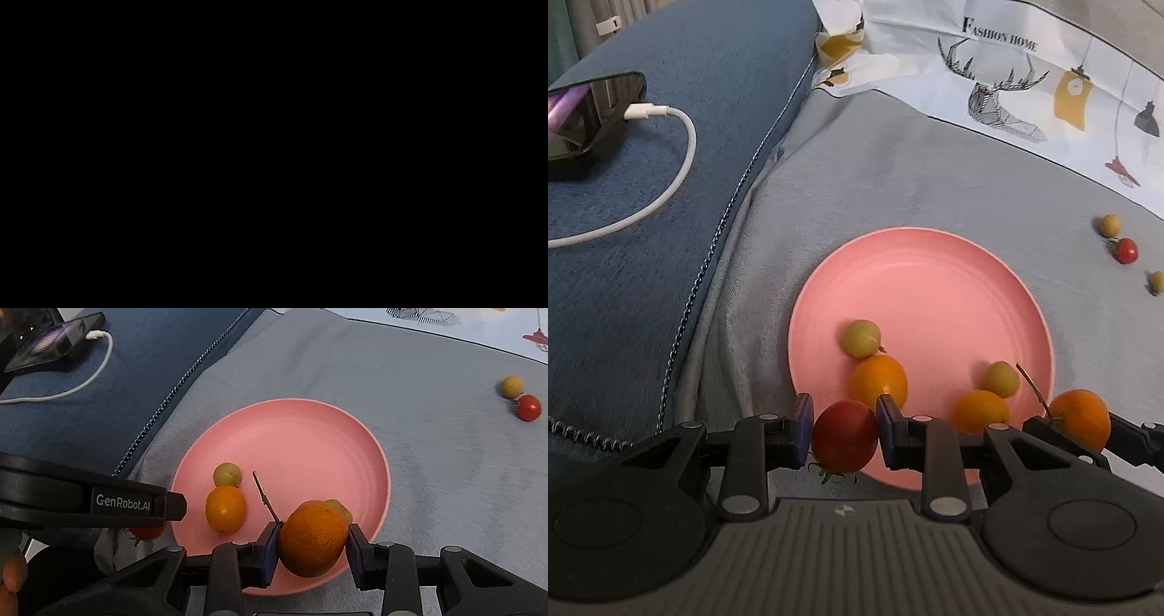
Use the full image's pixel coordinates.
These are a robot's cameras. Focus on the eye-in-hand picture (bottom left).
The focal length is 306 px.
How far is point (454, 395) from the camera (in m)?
0.330
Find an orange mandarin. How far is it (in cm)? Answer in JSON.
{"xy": [313, 538], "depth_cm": 12.2}
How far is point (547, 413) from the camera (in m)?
0.294
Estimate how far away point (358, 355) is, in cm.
38.9
